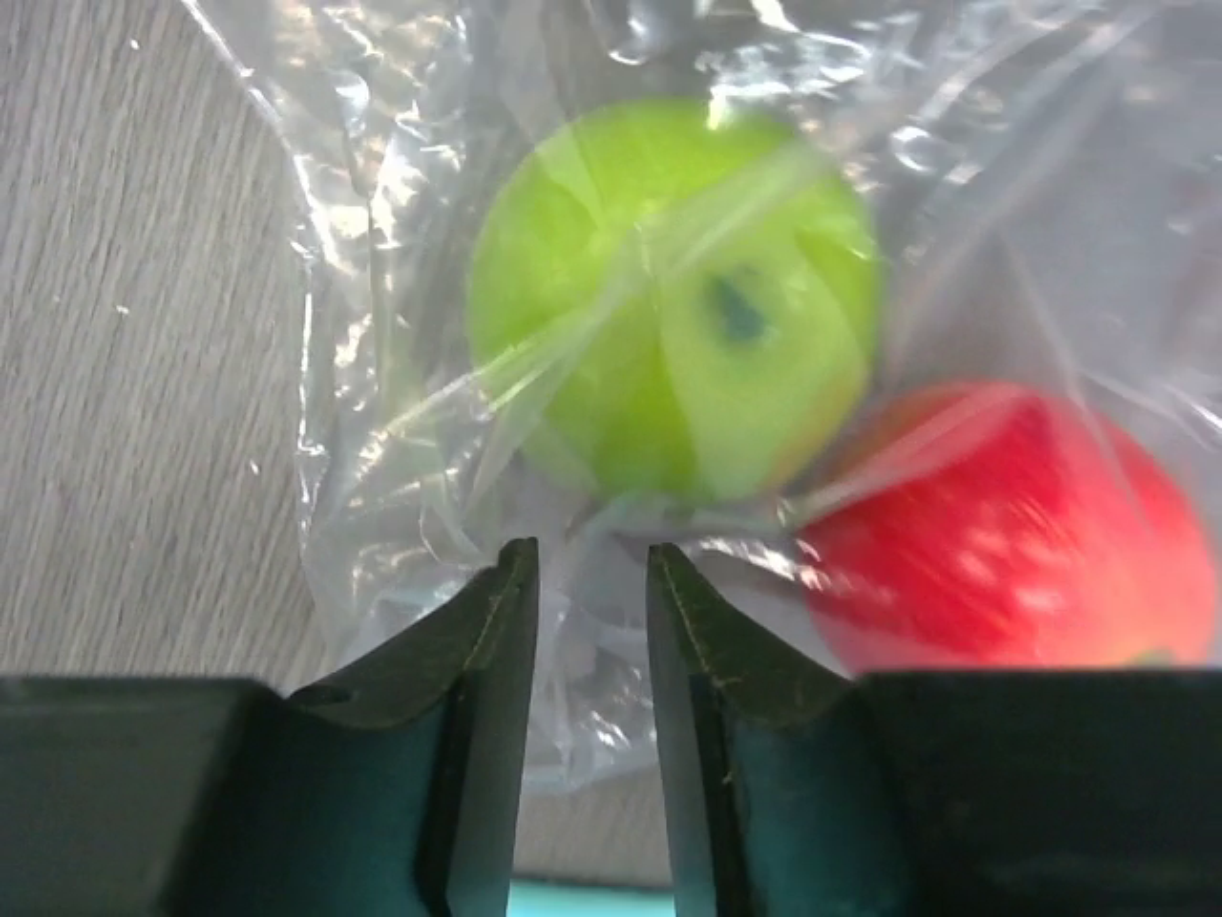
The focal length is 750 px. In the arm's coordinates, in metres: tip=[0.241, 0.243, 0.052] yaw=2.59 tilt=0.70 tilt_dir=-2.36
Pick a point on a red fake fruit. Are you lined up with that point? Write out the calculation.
Red fake fruit: at (1016, 533)
Spot straight below the gripper: (564, 513)
Error right in the picture ≈ 0.069 m
Error up in the picture ≈ 0.010 m (measured in the arm's xy plane; from this camera angle, the point appears below the landing spot)
Picture right, in the arm's axes = (cos(yaw), sin(yaw)) = (cos(2.59), sin(2.59)) = (-0.852, 0.524)
Picture up, in the arm's axes = (-sin(yaw), cos(yaw)) = (-0.524, -0.852)
Move = error right × picture right + error up × picture up = 0.069 × (-0.852, 0.524) + 0.010 × (-0.524, -0.852) = (-0.064, 0.028) m
Goal = tip + move = (0.241, 0.243) + (-0.064, 0.028) = (0.177, 0.271) m
Length of the move = √((-0.064)² + 0.028²) = 0.070 m
Lined up (within 0.02 m)? 0.070 ≥ 0.02, so no
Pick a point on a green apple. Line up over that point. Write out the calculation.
Green apple: at (707, 354)
Spot straight below the gripper: (564, 513)
Error right in the picture ≈ 0.021 m
Error up in the picture ≈ 0.040 m
Picture right, in the arm's axes = (cos(yaw), sin(yaw)) = (cos(2.59), sin(2.59)) = (-0.852, 0.524)
Picture up, in the arm's axes = (-sin(yaw), cos(yaw)) = (-0.524, -0.852)
Move = error right × picture right + error up × picture up = 0.021 × (-0.852, 0.524) + 0.040 × (-0.524, -0.852) = (-0.039, -0.023) m
Goal = tip + move = (0.241, 0.243) + (-0.039, -0.023) = (0.202, 0.220) m
Length of the move = √((-0.039)² + (-0.023)²) = 0.045 m
Lined up before the move (within 0.02 m)? 0.045 ≥ 0.02, so no
